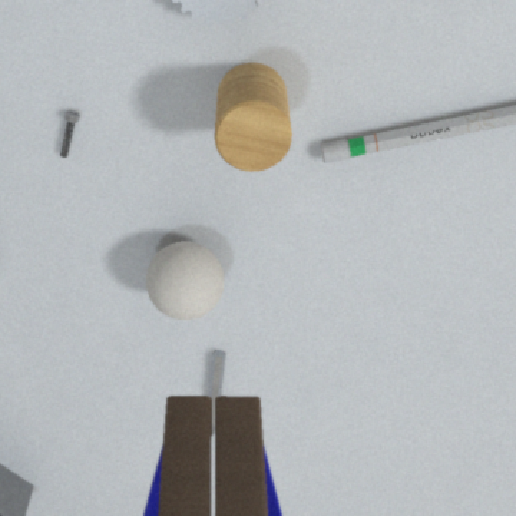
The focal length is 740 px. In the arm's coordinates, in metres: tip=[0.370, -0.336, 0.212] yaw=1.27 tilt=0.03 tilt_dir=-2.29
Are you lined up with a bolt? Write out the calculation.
Bolt: at (70, 119)
Going straight down, the gripper lands at: (229, 33)
Gap right in the image ≈ -0.078 m
Gap up in the image ≈ -0.042 m
Image right, in the arm's axes = (cos(yaw), sin(yaw)) = (cos(1.27), sin(1.27)) = (0.296, 0.955)
Image up, in the arm's axes = (-sin(yaw), cos(yaw)) = (-0.955, 0.296)
Move = gap right · image right + gap up · image up = -0.078 · (0.296, 0.955) + (-0.042) · (-0.955, 0.296) = (0.017, -0.087) m
New position = tip + move = (0.370, -0.336) + (0.017, -0.087) = (0.387, -0.423) m
Distance to move = √(0.017² + (-0.087)²) = 0.089 m
Lined up (within 0.02 m)? 0.089 ≥ 0.02, so no
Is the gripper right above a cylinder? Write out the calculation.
Cylinder: at (252, 118)
Going straight down, the gripper lands at: (229, 33)
Gap right in the image ≈ 0.011 m
Gap up in the image ≈ -0.022 m
Image right, in the arm's axes = (cos(yaw), sin(yaw)) = (cos(1.27), sin(1.27)) = (0.296, 0.955)
Image up, in the arm's axes = (-sin(yaw), cos(yaw)) = (-0.955, 0.296)
Move = gap right · image right + gap up · image up = 0.011 · (0.296, 0.955) + (-0.022) · (-0.955, 0.296) = (0.024, 0.004) m
New position = tip + move = (0.370, -0.336) + (0.024, 0.004) = (0.394, -0.332) m
Distance to move = √(0.024² + 0.004²) = 0.024 m
Lined up (within 0.02 m)? 0.024 ≥ 0.02, so no
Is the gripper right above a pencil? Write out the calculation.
Pencil: at (459, 125)
Going straight down, the gripper lands at: (229, 33)
Gap right in the image ≈ 0.112 m
Gap up in the image ≈ -0.042 m
Image right, in the arm's axes = (cos(yaw), sin(yaw)) = (cos(1.27), sin(1.27)) = (0.296, 0.955)
Image up, in the arm's axes = (-sin(yaw), cos(yaw)) = (-0.955, 0.296)
Move = gap right · image right + gap up · image up = 0.112 · (0.296, 0.955) + (-0.042) · (-0.955, 0.296) = (0.073, 0.095) m
New position = tip + move = (0.370, -0.336) + (0.073, 0.095) = (0.443, -0.241) m
Distance to move = √(0.073² + 0.095²) = 0.120 m
Lined up (within 0.02 m)? 0.120 ≥ 0.02, so no
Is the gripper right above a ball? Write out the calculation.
Ball: at (185, 280)
Going straight down, the gripper lands at: (229, 33)
Gap right in the image ≈ -0.021 m
Gap up in the image ≈ -0.117 m
Image right, in the arm's axes = (cos(yaw), sin(yaw)) = (cos(1.27), sin(1.27)) = (0.296, 0.955)
Image up, in the arm's axes = (-sin(yaw), cos(yaw)) = (-0.955, 0.296)
Move = gap right · image right + gap up · image up = -0.021 · (0.296, 0.955) + (-0.117) · (-0.955, 0.296) = (0.106, -0.055) m
New position = tip + move = (0.370, -0.336) + (0.106, -0.055) = (0.476, -0.391) m
Distance to move = √(0.106² + (-0.055)²) = 0.119 m
Lined up (within 0.02 m)? 0.119 ≥ 0.02, so no
